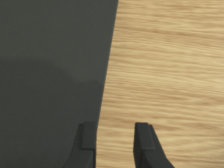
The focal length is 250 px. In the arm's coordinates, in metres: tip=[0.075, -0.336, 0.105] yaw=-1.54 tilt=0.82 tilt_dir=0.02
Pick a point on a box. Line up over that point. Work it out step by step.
Box: at (19, 79)
Spot straight below the gripper: (109, 150)
Gap right in the picture ≈ -0.063 m
Gap up in the picture ≈ 0.042 m
Picture right, in the arm's axes = (cos(yaw), sin(yaw)) = (cos(-1.54), sin(-1.54)) = (0.031, -1.000)
Picture up, in the arm's axes = (-sin(yaw), cos(yaw)) = (1.000, 0.031)
Move = gap right · picture right + gap up · picture up = -0.063 · (0.031, -1.000) + 0.042 · (1.000, 0.031) = (0.040, 0.064) m
New position = tip + move = (0.075, -0.336) + (0.040, 0.064) = (0.115, -0.272) m
Distance to move = √(0.040² + 0.064²) = 0.075 m
Lined up already (within 0.02 m)? 0.075 ≥ 0.02, so no
